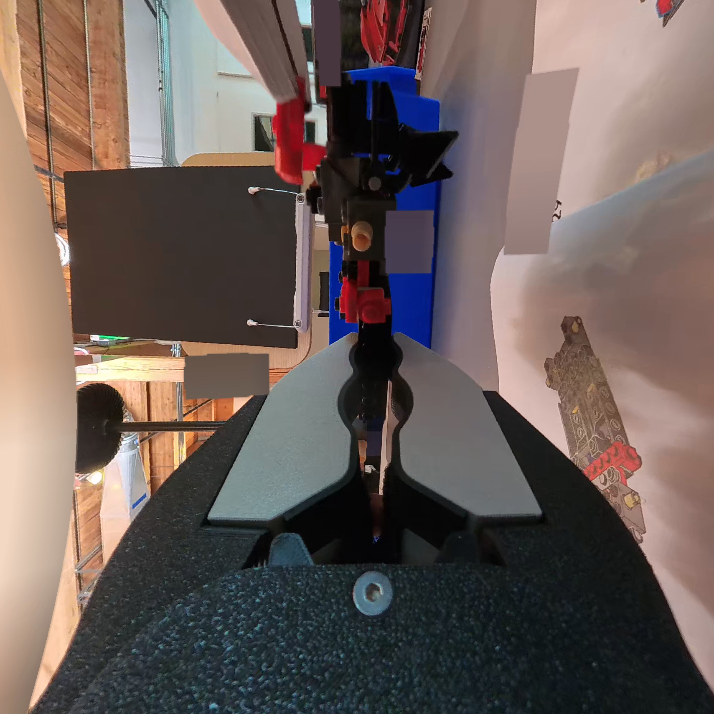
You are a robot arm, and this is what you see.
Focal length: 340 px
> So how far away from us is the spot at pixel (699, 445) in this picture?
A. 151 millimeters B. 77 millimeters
B
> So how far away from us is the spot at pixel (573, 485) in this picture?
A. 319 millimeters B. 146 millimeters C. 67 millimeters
C
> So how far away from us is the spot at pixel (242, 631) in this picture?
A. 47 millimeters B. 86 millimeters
A
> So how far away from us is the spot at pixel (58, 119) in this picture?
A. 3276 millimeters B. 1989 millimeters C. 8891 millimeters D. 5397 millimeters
A
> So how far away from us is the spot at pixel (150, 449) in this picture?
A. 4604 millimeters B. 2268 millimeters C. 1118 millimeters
A
